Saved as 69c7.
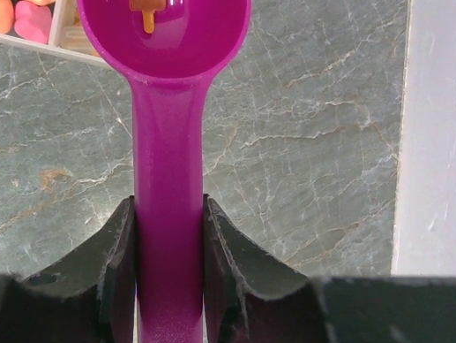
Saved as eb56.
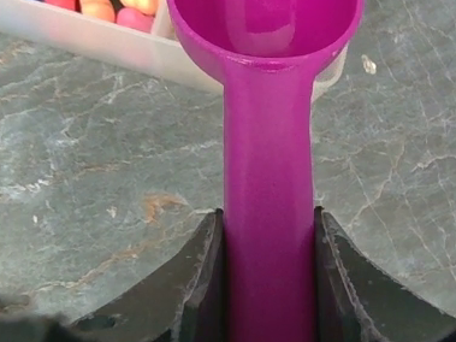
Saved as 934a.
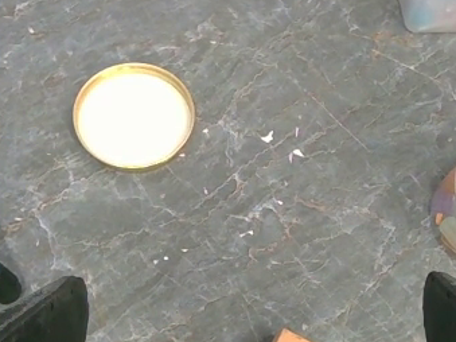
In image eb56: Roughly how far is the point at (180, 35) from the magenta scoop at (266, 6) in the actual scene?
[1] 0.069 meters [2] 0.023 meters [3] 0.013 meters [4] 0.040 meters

4

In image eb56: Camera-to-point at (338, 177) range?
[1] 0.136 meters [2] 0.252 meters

2

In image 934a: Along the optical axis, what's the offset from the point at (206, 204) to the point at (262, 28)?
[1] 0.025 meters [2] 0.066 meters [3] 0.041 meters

2

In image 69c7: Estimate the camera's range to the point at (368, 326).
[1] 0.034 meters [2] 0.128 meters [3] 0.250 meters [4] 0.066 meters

1

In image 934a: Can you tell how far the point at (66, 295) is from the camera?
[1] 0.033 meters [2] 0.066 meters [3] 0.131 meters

3

